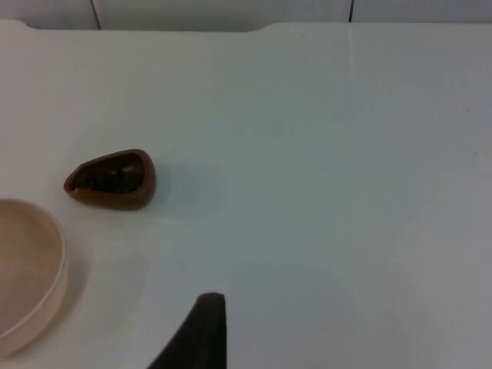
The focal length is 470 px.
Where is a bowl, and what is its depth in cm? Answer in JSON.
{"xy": [33, 263], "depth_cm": 45.2}
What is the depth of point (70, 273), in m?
0.450
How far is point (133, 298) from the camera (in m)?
0.430
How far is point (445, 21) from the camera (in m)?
0.715
